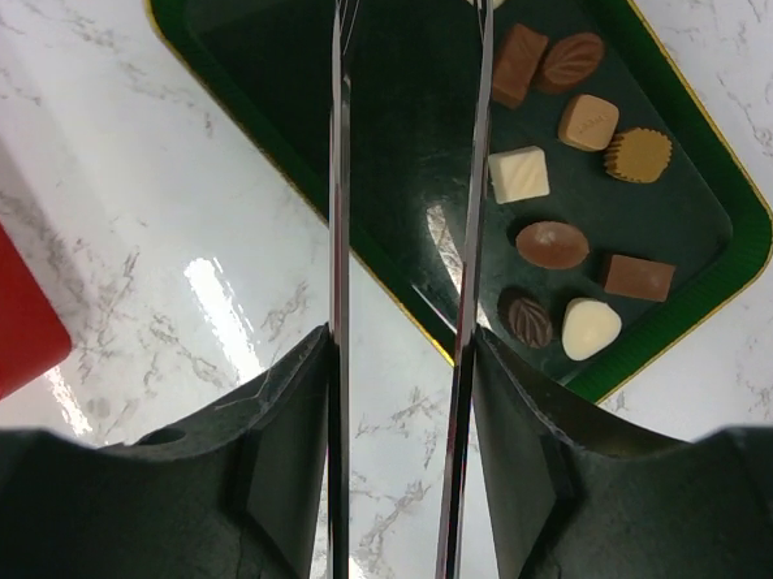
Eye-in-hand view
If a wiper moved rightward across the whole photo, which would it pass later, the dark brown chocolate located at <637, 279> or the cream-white chocolate located at <518, 169>?
Options: the cream-white chocolate | the dark brown chocolate
-> the dark brown chocolate
Assuming grippers parked at each side edge of the image and the closer one picks things up, will the left gripper pick up the dark brown chocolate located at <637, 279>?
Options: no | yes
-> no
